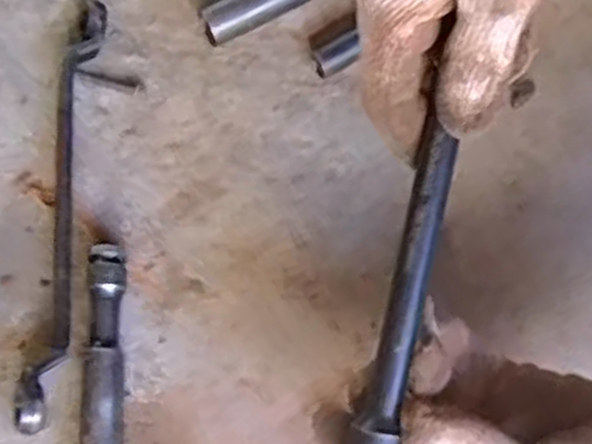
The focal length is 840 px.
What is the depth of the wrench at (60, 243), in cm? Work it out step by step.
Edge pixels: (95, 0), (34, 434)
Real size across the view ≈ 25.5 cm
Size in the image = √((95 - 34)² + (434 - 0)²) = 438 px
Distance = focal length × real size / size in the image = 840 × 25.5 / 438 = 48.9 cm
